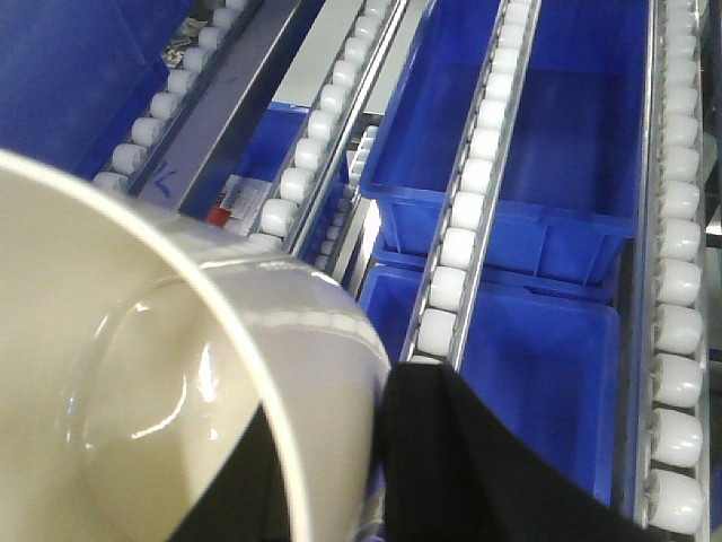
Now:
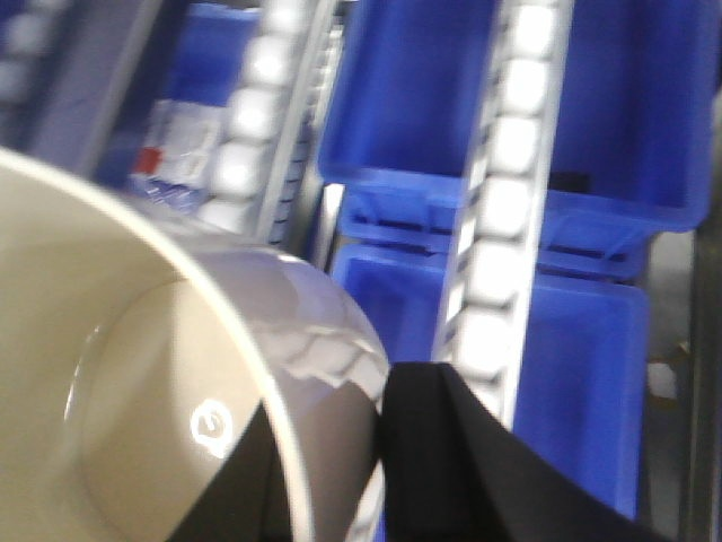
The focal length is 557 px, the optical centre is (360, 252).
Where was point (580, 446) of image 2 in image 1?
[571, 452]
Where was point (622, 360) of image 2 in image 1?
[599, 358]
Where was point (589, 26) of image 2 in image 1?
[574, 123]
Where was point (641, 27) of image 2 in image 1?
[614, 123]
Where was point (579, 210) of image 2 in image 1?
[555, 219]
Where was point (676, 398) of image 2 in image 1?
hidden
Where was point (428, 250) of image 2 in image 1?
hidden
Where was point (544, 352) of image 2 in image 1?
[540, 375]
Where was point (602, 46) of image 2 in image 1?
[584, 136]
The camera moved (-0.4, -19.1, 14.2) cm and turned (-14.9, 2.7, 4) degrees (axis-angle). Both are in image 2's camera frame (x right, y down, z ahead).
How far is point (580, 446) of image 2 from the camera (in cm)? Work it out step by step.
Match in image 1: (571, 452)
Lens distortion: small
Without the rotation = (571, 452) rotated by (14.9, -2.7, -4) degrees = (539, 284)
Shift in y = 284 - 446 = -162 px
Pixels from centre = 284 - 252 = 32 px
Depth = (focal length * move down - pixels from centre * move ahead) / shift = (557 * (-19.1) - 32 * 14.2) / (-162) = (-10638.7 - 454.4) / (-162) = -11093.1 / (-162) = 68.5 cm
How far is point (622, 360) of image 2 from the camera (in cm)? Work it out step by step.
Match in image 1: (599, 358)
Lens distortion: small
Without the rotation = (599, 358) rotated by (14.9, -2.7, -4) degrees = (568, 196)
Shift in y = 196 - 360 = -164 px
Pixels from centre = 196 - 252 = -56 px
Depth = (focal length * move down - pixels from centre * move ahead) / shift = (557 * (-19.1) - (-56) * 14.2) / (-164) = (-10638.7 - (-795.2)) / (-164) = -9843.5 / (-164) = 60.0 cm
